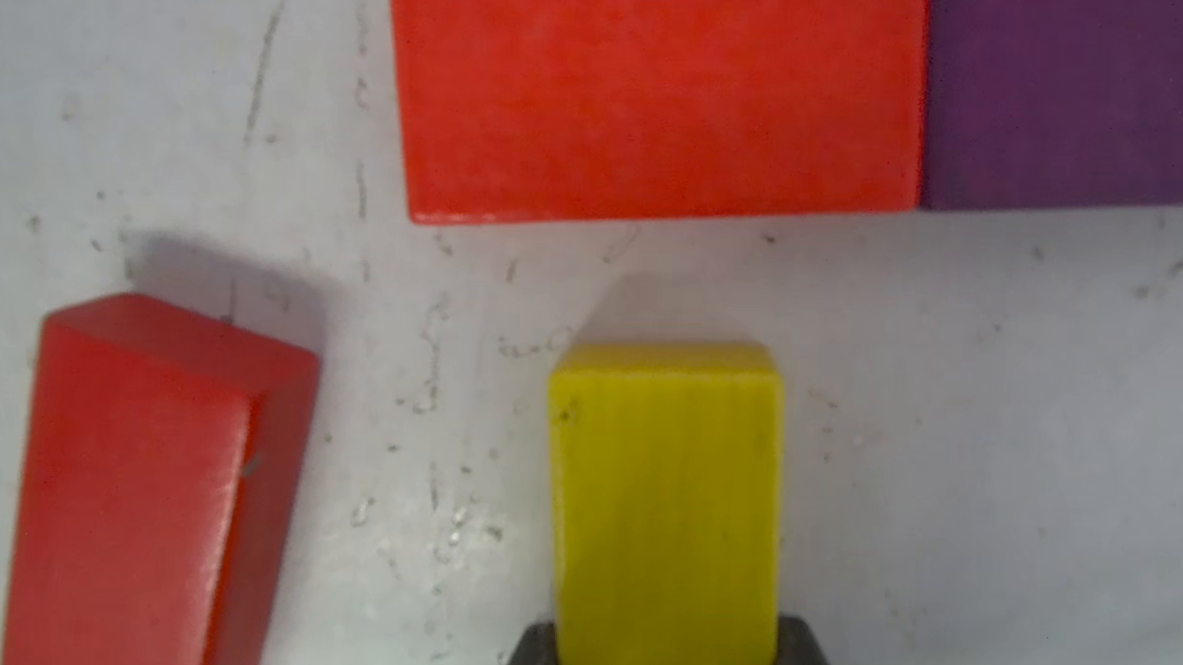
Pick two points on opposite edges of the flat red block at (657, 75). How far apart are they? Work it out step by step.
Real span ≈ 5.9 cm
Endpoints: (397, 84), (926, 66)
Span in pixels = √((926 - 397)² + (84 - 66)²) = 529 px
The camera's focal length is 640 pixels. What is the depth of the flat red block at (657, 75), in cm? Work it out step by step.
Depth = focal length · real span / span in pixels = 640 · 5.9 / 529 = 7.1 cm
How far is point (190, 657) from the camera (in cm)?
8.7
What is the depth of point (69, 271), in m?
0.092
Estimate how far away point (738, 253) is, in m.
0.089
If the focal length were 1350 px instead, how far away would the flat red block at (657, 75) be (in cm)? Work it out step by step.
Depth = focal length · real span / span in pixels = 1350 · 5.9 / 529 = 15.1 cm
